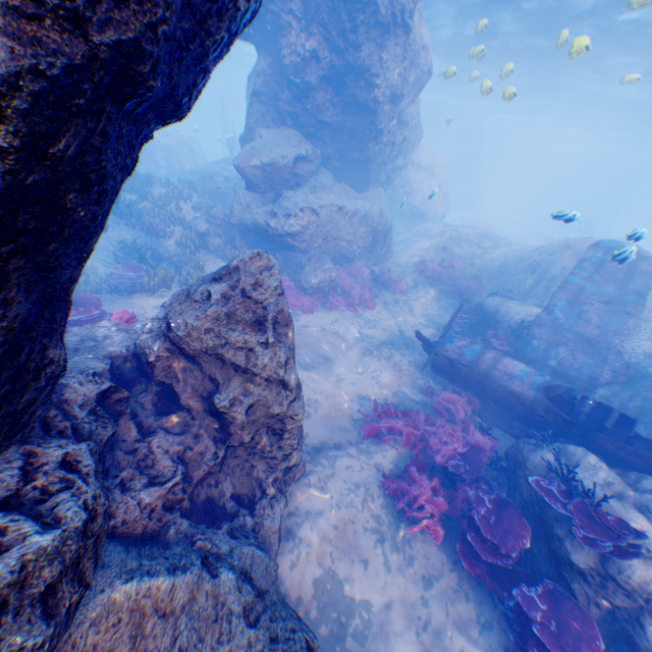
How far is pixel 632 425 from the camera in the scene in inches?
266

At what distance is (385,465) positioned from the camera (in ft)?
24.3

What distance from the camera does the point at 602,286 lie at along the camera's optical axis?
10.2 meters

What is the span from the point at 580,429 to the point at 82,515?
9183mm

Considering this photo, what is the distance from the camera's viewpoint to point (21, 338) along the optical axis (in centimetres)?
221

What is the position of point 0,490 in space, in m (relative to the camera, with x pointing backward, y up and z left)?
(-2.30, -1.16, 2.30)

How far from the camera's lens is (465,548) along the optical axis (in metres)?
6.00

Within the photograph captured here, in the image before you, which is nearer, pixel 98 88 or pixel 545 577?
pixel 98 88

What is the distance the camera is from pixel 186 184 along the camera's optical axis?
55.8 ft

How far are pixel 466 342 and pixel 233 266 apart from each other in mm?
7403

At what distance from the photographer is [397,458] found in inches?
301

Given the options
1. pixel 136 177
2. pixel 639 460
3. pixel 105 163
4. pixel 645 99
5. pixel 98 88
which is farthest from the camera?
pixel 645 99

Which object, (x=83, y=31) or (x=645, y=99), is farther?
(x=645, y=99)

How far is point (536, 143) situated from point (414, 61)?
80.2 m

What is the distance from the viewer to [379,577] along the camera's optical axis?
562 cm

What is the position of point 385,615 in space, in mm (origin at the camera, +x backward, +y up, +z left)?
(-5262, -4678, -962)

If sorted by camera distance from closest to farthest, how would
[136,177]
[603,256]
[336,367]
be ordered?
[336,367] → [603,256] → [136,177]

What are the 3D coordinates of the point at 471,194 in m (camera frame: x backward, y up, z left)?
(-43.16, 17.46, -19.22)

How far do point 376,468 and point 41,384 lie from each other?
6403 millimetres

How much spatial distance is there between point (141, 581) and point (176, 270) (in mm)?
11708

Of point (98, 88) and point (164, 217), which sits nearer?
point (98, 88)

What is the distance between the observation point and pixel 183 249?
1424 cm

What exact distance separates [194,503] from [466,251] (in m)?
17.3
